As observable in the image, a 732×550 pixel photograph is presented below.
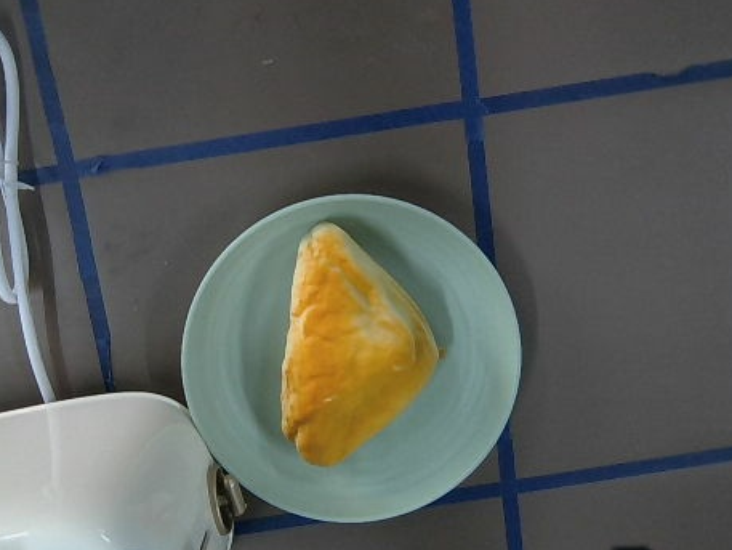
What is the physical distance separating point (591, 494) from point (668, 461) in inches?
2.10

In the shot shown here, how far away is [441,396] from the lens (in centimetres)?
46.2

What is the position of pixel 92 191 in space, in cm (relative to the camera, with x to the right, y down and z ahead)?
(-16.1, -4.9, 42.9)

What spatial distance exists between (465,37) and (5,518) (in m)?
0.34

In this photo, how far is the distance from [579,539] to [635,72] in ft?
0.97

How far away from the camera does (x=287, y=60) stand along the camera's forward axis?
1.384 feet

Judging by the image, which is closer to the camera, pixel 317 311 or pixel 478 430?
pixel 317 311

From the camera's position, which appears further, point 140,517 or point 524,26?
point 524,26

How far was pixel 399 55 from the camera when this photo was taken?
42.5 centimetres

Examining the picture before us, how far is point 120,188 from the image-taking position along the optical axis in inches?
16.91

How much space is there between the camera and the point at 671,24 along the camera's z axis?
0.43 m

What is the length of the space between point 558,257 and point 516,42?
12.8 cm

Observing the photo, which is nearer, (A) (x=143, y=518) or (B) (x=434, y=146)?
(A) (x=143, y=518)

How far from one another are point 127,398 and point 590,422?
0.29 metres

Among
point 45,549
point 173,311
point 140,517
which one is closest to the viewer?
point 45,549

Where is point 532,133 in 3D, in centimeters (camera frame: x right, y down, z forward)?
(9.7, -8.2, 43.9)

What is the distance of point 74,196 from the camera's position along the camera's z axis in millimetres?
429

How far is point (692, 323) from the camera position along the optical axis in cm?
46.7

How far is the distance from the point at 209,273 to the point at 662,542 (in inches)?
13.59

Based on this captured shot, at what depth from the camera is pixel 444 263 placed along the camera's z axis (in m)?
0.44

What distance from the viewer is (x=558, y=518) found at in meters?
0.49

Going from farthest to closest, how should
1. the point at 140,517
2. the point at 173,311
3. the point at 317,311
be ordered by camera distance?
the point at 173,311, the point at 317,311, the point at 140,517

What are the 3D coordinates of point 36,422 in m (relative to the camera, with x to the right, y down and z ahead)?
(-0.196, 0.088, 0.429)
